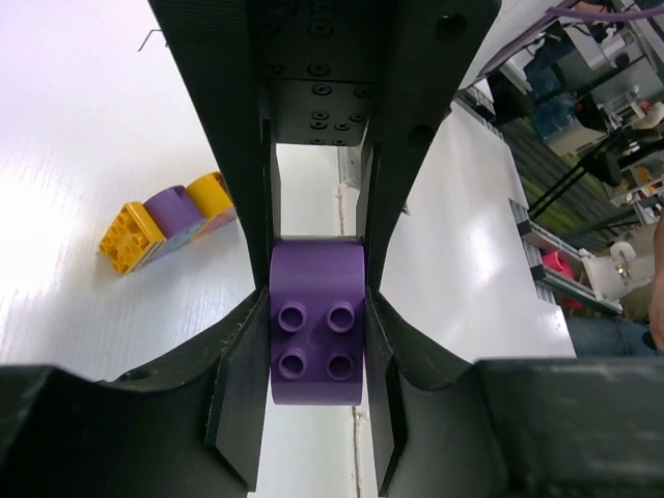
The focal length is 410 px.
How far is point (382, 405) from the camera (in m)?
0.09
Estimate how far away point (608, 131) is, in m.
4.30
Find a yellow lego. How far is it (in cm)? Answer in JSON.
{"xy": [132, 238], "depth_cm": 27.2}
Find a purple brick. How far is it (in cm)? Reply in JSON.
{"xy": [316, 275], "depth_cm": 13.7}
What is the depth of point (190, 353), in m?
0.09
